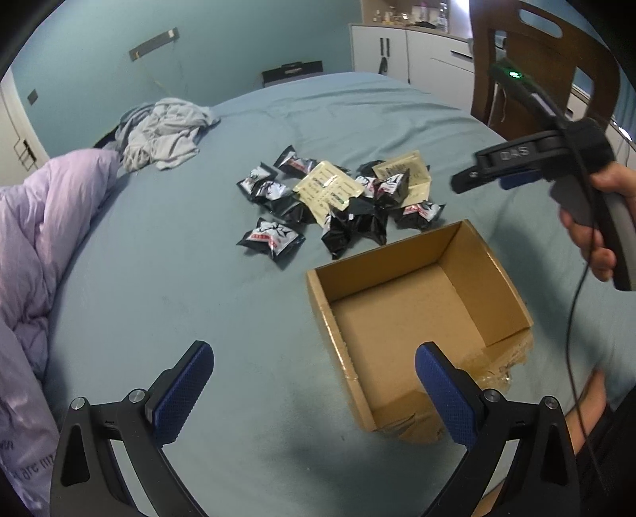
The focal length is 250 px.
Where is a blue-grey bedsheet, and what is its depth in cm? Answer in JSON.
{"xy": [270, 440], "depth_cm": 19.0}
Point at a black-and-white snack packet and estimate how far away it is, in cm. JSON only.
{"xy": [272, 239], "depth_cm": 27.9}
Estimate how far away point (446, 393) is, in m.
0.07
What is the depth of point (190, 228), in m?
0.35
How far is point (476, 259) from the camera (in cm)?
20.8
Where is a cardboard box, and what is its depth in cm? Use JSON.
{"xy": [438, 286], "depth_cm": 25.8}
